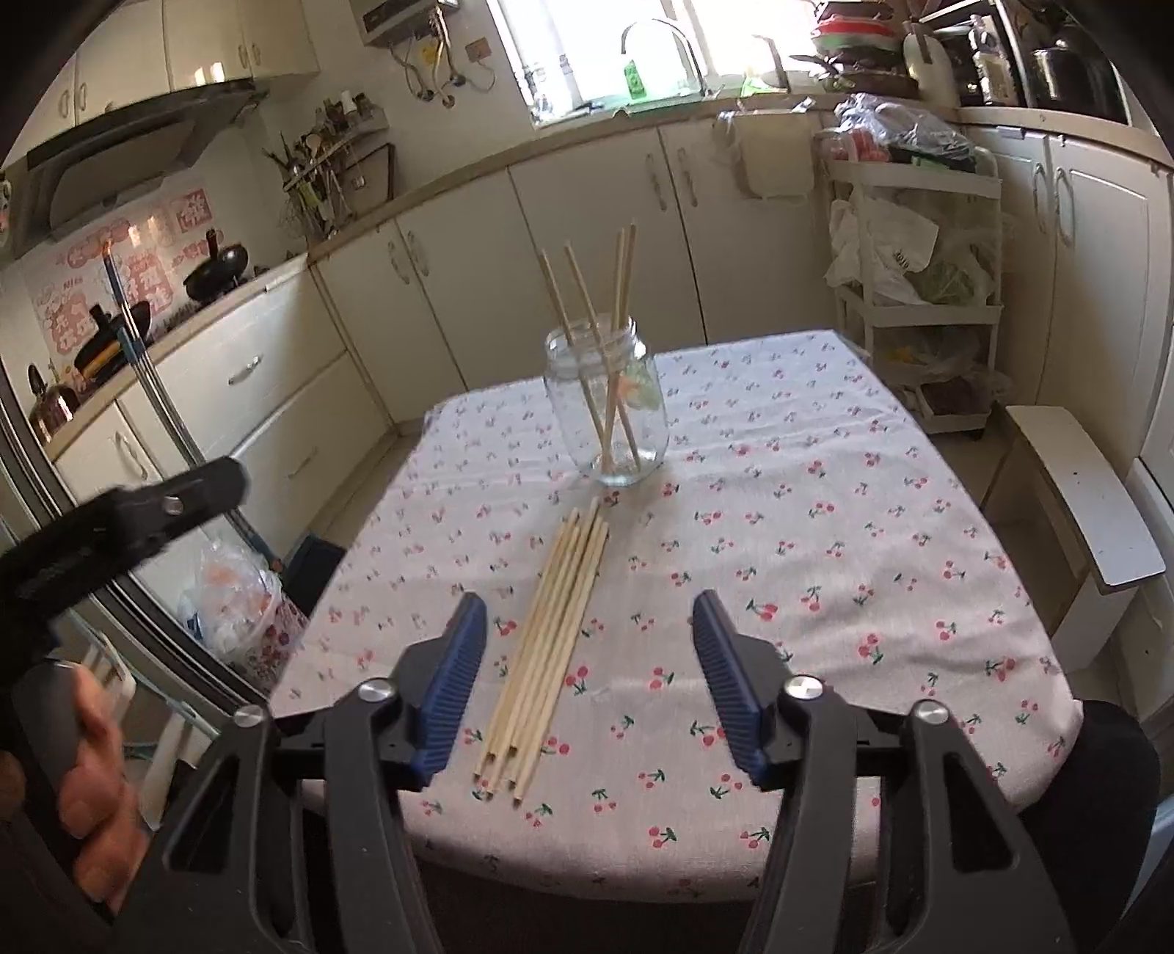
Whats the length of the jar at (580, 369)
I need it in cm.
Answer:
13.2 centimetres
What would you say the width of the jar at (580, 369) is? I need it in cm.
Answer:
7.8 centimetres
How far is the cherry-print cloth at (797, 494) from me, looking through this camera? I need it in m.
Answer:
0.297 metres
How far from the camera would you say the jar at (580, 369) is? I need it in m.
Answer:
0.302 metres
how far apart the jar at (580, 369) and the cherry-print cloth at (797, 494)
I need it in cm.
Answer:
17.5 centimetres
